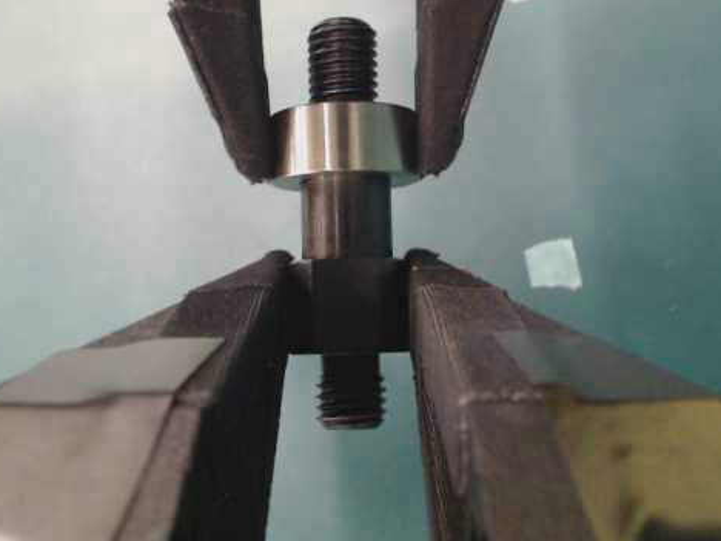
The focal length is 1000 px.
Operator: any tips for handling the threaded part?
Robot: hold it steady, protect the threads
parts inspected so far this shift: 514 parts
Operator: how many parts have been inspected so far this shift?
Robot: 514 parts have been inspected so far this shift.
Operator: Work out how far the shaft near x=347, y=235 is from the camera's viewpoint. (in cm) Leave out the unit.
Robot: 15.6
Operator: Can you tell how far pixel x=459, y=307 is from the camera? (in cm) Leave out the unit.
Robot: 11.7
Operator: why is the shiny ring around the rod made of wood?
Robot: it isn't wood, the ring looks like shiny metal.
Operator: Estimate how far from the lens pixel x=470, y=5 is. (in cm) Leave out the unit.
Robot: 13.1
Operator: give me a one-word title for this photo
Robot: gripped
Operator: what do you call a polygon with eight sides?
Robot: a polygon with eight sides is called an octagon.
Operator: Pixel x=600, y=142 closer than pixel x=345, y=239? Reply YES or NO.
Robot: NO
